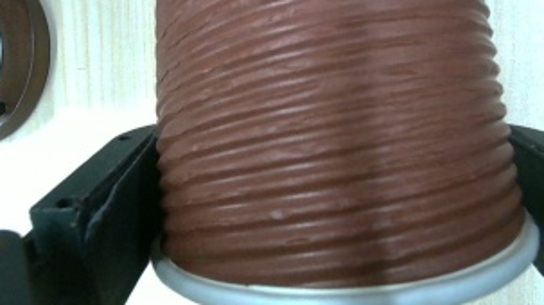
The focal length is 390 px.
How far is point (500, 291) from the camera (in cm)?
16.6
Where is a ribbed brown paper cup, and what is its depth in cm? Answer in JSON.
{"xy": [340, 189], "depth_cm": 5.8}
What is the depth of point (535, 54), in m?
0.163
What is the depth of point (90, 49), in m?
0.205
